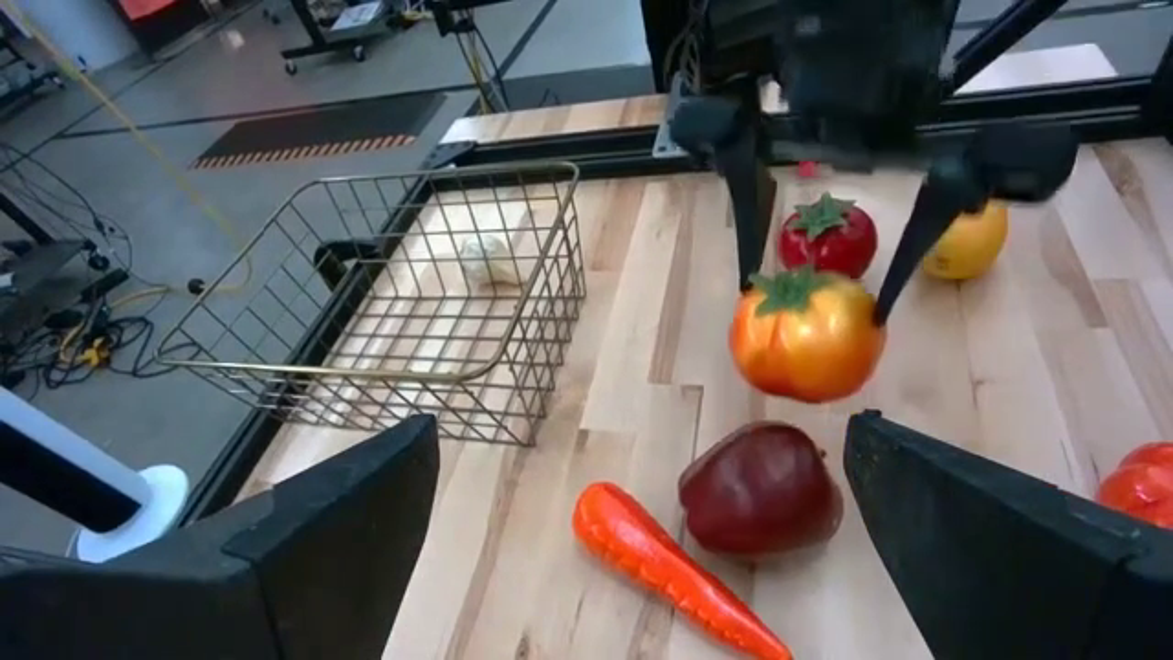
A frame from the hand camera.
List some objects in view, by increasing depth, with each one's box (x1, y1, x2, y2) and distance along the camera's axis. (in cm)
1. dark red apple: [678, 422, 843, 556], 30.6 cm
2. red tomato: [777, 192, 878, 279], 43.5 cm
3. wire basket: [159, 163, 585, 446], 58.0 cm
4. black floor mat: [191, 94, 442, 169], 304.7 cm

